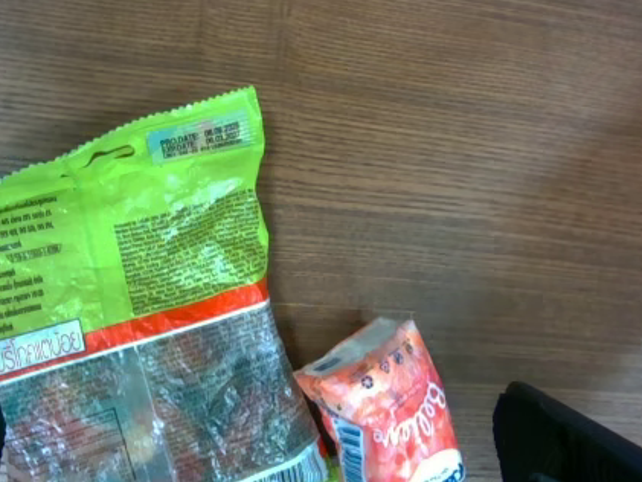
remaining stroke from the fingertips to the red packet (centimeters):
7.0
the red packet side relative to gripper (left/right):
right
